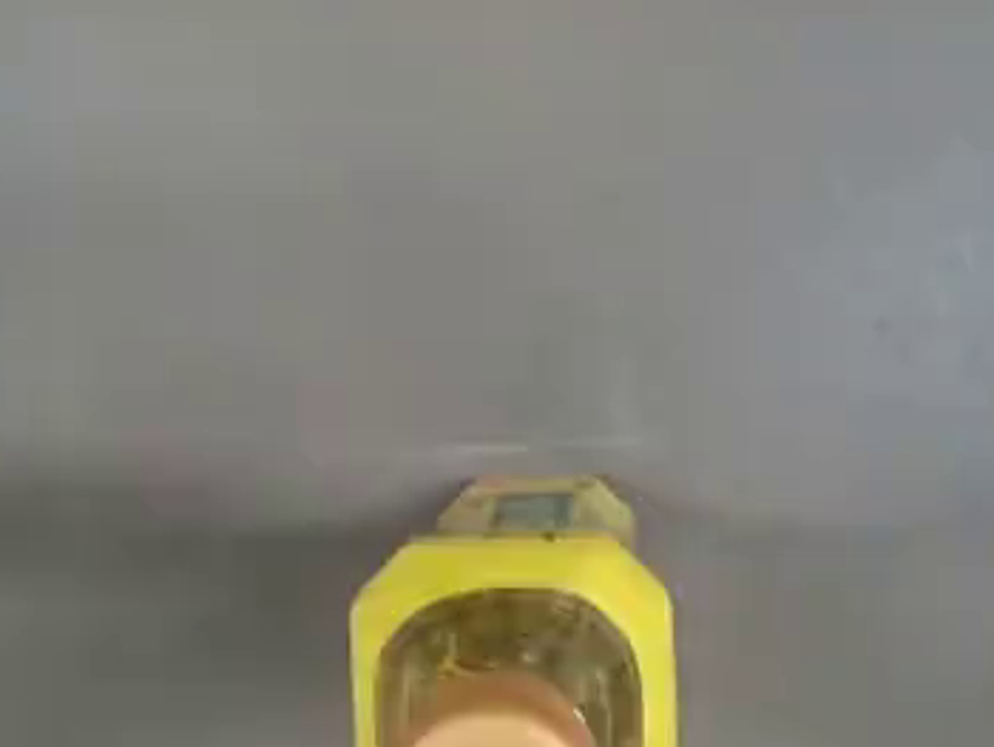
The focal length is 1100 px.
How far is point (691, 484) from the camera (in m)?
0.360
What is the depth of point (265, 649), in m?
0.365
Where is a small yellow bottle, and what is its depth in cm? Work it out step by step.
Position in the image: (512, 640)
Edge pixels: (356, 695), (674, 681)
Span in pixels = √((674 − 356)² + (695 − 681)²) = 318 px
True span ≈ 5.4 cm
Depth = focal length × true span / span in pixels = 1100 × 5.4 / 318 = 18.7 cm
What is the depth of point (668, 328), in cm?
35.8
